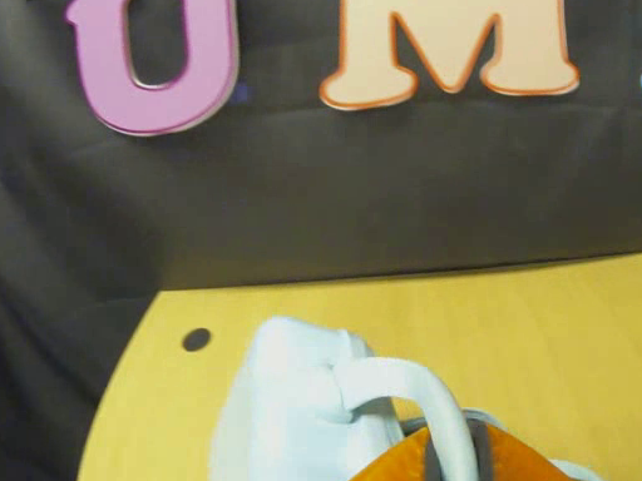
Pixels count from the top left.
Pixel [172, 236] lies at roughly 60 cm from the camera.
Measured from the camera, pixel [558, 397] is 35 cm away.
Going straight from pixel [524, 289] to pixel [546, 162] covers 22 cm.
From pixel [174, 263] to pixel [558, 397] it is 59 cm.
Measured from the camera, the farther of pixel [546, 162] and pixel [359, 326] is pixel [359, 326].
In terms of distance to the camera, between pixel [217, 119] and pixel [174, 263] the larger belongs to pixel [174, 263].
